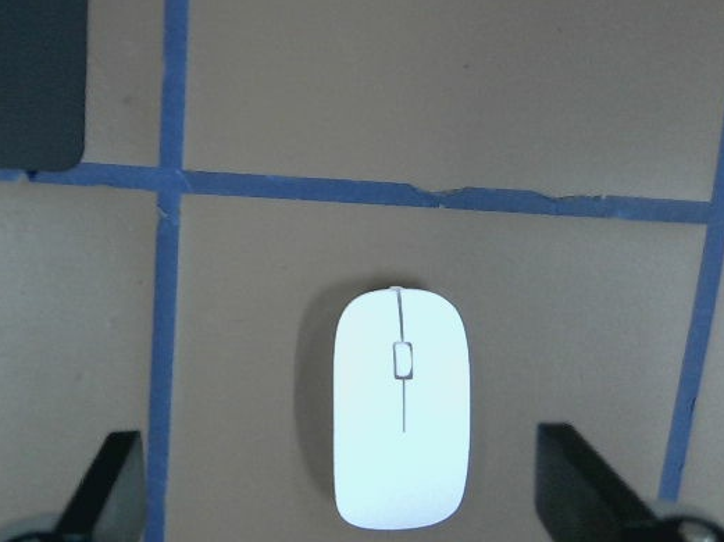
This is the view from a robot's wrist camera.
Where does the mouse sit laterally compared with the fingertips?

Just about 3 centimetres to the right.

